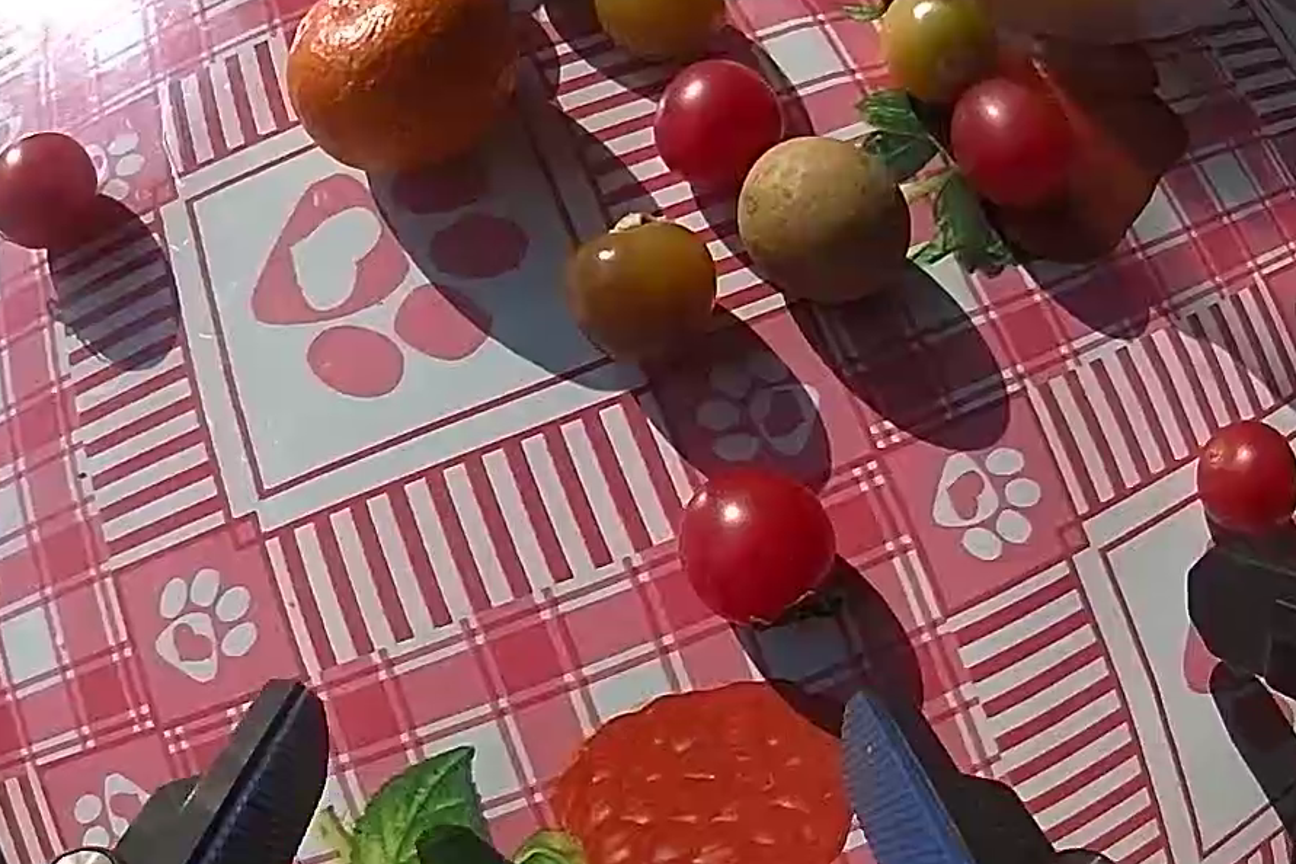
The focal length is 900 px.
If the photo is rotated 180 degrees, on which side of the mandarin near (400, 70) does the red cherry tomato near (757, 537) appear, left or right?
Left.

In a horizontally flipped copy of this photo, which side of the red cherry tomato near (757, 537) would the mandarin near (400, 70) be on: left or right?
Right.

